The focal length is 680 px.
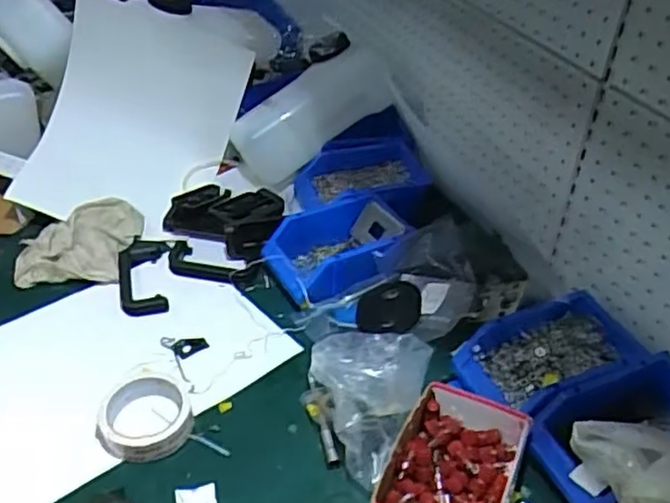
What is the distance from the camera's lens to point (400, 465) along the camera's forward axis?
66.6 cm

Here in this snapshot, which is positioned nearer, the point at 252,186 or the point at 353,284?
the point at 353,284

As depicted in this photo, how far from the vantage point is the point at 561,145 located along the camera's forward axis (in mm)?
846

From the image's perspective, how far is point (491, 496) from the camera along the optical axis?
66.6 centimetres

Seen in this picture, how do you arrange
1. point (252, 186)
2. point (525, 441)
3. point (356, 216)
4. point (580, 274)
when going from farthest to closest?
1. point (252, 186)
2. point (356, 216)
3. point (580, 274)
4. point (525, 441)

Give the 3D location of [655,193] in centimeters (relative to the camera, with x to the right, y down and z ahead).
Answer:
(34.4, -6.2, 73.0)

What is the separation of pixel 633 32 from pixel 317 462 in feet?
1.83

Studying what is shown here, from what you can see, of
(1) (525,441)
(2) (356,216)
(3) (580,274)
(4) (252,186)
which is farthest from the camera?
(4) (252,186)

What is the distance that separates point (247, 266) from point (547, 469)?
46.7cm

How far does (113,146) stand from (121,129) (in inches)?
1.65

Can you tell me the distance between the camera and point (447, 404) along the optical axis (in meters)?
0.73

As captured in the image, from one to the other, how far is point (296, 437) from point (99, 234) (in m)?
0.42

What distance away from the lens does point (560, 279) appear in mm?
888

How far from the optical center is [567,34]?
0.80m

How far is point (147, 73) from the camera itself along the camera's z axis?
1091mm

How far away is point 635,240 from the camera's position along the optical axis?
776mm

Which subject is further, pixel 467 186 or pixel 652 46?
pixel 467 186

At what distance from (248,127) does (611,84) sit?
0.56 metres

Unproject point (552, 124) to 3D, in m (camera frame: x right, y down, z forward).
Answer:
(0.273, -0.159, 0.852)

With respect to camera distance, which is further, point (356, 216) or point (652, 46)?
point (356, 216)

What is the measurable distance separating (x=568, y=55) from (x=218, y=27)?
0.49 m

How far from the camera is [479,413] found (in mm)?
718

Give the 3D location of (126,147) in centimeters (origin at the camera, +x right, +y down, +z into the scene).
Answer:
(-38.1, -19.0, 124.2)
